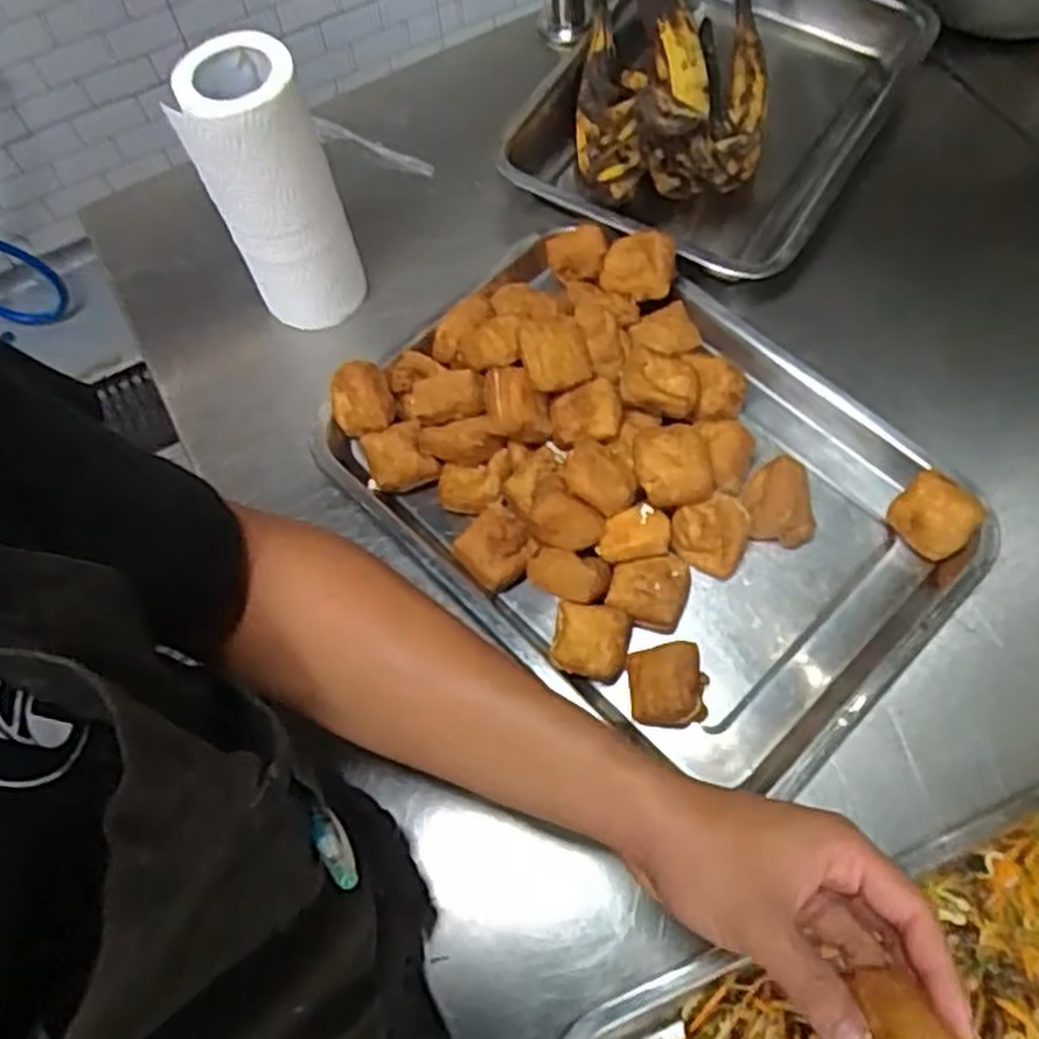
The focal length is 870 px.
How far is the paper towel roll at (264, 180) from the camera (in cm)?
64.2
